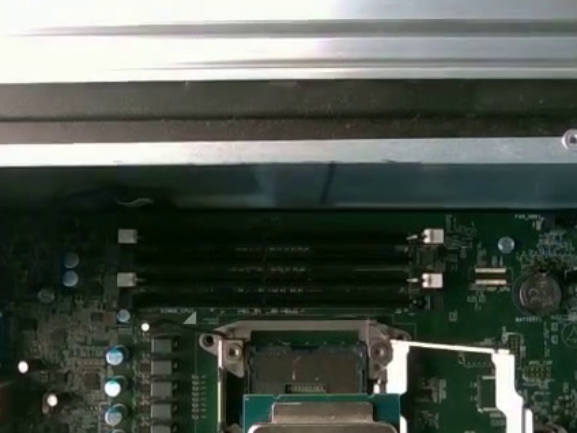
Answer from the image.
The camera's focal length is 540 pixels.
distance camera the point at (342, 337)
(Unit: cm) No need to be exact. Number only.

26

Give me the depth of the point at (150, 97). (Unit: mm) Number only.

121

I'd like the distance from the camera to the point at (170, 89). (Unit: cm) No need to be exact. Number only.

12

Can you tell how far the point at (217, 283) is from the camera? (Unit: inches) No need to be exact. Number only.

10

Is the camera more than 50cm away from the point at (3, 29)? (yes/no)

No

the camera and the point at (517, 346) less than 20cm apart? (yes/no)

No

